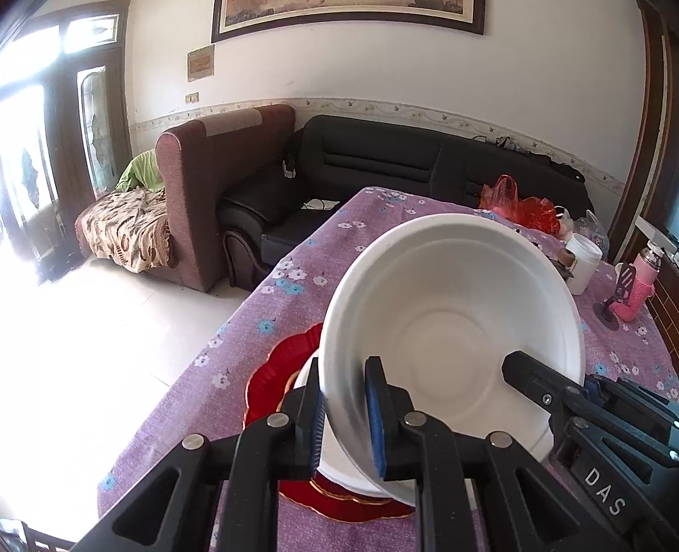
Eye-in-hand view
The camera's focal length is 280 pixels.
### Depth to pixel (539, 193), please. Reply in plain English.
About 1.20 m.

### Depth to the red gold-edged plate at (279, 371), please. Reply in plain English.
About 0.25 m.

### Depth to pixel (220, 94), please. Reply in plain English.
About 1.76 m.

